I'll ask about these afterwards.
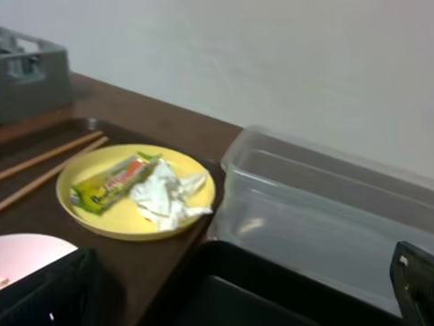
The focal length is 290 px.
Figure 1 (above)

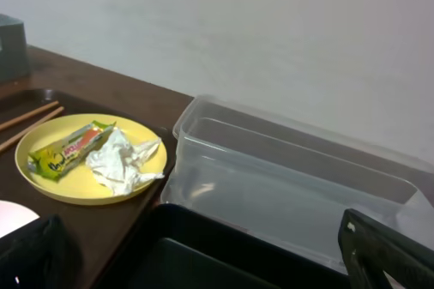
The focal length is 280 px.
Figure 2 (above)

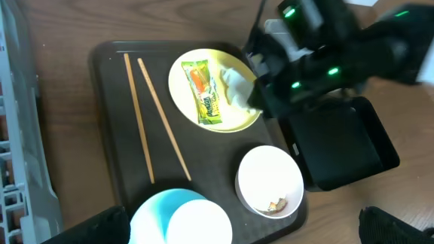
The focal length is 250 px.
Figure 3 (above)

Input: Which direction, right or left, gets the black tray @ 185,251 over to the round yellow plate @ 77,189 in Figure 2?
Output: left
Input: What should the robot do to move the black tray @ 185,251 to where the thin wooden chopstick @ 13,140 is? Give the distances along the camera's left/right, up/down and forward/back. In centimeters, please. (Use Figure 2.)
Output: 23 left, 11 up, 8 forward
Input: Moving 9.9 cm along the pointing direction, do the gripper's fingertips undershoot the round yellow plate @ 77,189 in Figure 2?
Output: Yes.
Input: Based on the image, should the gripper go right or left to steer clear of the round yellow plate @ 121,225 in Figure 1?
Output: right
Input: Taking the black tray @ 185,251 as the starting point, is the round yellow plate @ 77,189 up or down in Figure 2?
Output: up
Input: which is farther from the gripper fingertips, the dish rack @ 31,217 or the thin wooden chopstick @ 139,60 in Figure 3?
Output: thin wooden chopstick
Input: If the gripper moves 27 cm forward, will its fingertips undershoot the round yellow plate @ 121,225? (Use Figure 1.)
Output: No.
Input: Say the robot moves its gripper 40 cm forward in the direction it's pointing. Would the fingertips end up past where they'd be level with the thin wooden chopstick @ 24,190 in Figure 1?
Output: Yes.
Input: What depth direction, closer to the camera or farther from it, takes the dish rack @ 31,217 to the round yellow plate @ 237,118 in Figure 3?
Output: farther
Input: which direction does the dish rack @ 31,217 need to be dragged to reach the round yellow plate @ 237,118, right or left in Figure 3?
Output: right
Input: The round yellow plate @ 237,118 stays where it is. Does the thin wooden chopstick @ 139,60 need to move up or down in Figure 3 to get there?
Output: down
